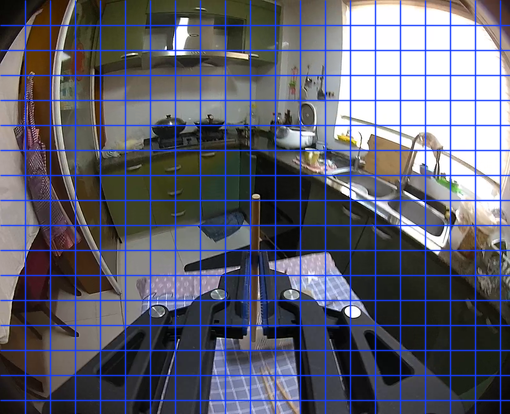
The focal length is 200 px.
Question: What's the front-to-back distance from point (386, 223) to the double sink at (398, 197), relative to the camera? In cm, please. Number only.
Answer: 20.2

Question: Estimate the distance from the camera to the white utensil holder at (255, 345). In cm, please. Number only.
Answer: 33.0

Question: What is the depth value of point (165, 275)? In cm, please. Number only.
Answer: 52.7

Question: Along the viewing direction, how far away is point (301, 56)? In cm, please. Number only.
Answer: 142.5

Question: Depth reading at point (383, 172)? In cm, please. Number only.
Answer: 110.1

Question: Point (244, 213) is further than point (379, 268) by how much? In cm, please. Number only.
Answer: 126.3

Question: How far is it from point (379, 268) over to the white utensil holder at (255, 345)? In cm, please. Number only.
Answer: 75.3

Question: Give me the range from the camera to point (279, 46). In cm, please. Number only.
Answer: 148.5

